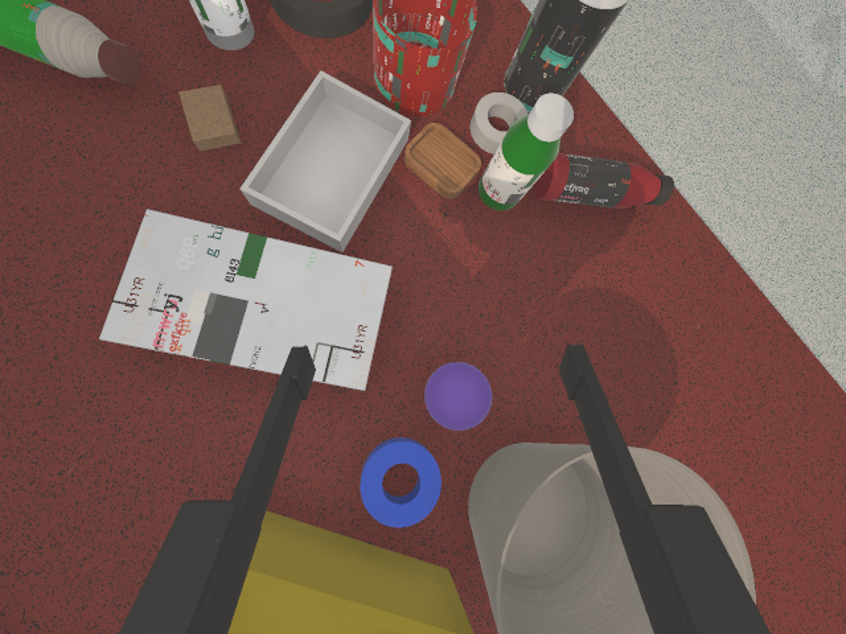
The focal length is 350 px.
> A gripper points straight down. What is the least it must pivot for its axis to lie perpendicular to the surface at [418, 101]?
88 deg
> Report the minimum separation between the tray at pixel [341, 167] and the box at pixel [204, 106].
3.9 centimeters
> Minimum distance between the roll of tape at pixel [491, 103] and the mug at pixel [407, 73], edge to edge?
2.9 centimeters
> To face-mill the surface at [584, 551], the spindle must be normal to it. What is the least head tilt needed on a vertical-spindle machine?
80 deg
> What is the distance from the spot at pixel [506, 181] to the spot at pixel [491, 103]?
10.7 centimeters
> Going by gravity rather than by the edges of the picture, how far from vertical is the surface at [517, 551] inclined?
90 deg
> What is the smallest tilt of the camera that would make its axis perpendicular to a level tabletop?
12 deg
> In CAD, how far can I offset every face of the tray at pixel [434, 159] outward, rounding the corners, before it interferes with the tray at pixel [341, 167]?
0.4 centimeters
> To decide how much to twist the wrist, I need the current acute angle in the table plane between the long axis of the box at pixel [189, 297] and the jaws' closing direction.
11 deg
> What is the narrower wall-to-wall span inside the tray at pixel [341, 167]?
8.5 centimeters
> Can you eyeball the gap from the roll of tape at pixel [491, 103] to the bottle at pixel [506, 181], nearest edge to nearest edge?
1.7 centimeters
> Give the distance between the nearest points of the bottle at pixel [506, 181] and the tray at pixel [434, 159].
0.6 centimeters
